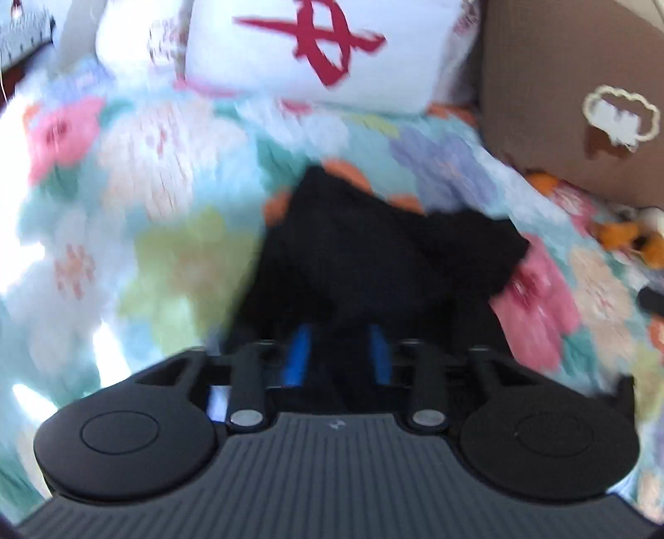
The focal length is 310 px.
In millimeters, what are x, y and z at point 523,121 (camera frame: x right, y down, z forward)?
(248, -178, 326)

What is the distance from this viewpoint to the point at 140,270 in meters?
0.206

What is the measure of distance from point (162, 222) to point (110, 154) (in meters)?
0.124

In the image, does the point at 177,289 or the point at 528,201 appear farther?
the point at 528,201

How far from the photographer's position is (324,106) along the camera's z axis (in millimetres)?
328

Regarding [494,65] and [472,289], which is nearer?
[472,289]

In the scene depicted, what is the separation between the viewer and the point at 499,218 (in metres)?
0.273

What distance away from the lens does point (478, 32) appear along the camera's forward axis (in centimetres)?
32.9

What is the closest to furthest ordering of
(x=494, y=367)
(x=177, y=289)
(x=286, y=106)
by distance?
(x=494, y=367), (x=177, y=289), (x=286, y=106)

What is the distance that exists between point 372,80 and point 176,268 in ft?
0.950

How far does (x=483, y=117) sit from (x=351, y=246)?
32.0 centimetres

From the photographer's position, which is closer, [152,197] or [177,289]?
[177,289]

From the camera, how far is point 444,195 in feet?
0.977

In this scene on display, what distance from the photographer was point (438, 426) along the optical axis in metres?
0.055

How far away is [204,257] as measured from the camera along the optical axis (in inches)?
8.83

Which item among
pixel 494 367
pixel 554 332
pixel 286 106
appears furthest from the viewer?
pixel 286 106

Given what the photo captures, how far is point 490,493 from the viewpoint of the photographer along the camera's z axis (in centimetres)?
3.8

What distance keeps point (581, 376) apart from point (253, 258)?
323 millimetres

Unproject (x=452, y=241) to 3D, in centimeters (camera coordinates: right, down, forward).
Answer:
(10.0, -1.3, 25.0)

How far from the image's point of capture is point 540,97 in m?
0.297

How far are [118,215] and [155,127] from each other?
4.35 inches

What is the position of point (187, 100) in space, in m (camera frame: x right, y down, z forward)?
(-0.173, -0.182, 0.300)

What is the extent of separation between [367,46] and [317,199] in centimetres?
21.2
